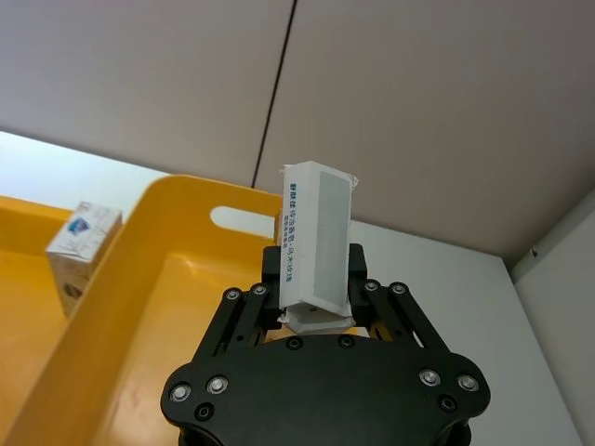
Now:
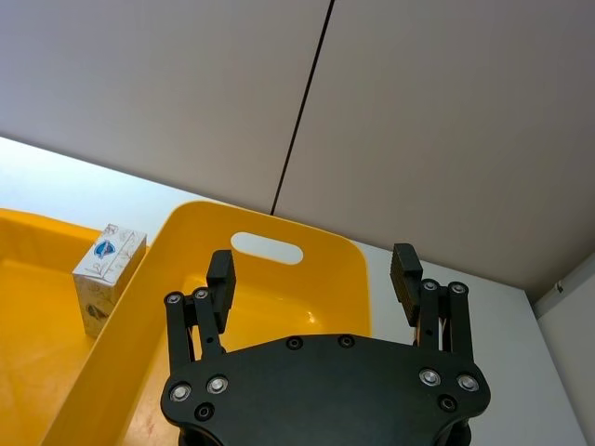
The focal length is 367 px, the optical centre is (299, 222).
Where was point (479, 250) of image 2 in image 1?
[457, 219]
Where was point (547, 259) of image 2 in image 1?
[522, 225]
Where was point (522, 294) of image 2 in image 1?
[500, 261]
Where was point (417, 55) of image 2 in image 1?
[392, 20]
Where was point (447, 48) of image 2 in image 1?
[421, 13]
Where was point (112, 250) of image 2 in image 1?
[86, 227]
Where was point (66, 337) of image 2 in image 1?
[44, 319]
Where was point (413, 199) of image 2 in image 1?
[391, 169]
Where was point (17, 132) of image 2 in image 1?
out of view
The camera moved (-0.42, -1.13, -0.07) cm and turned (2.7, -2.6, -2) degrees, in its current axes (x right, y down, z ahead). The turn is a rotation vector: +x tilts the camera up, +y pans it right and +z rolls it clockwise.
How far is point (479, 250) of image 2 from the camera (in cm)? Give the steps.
Match in image 1: (457, 219)
Lens distortion: small
Corrected for the turn = (457, 219) rotated by (-2.7, 2.6, 2) degrees = (477, 242)
Disparity in y = 242 − 250 = -8 px, too small to triangulate
Depth ≈ 51.4 cm
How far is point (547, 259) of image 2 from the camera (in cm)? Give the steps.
Match in image 1: (522, 225)
Lens distortion: small
Corrected for the turn = (522, 225) rotated by (-2.7, 2.6, 2) degrees = (545, 251)
Disparity in y = 251 − 259 = -8 px, too small to triangulate
Depth ≈ 50.7 cm
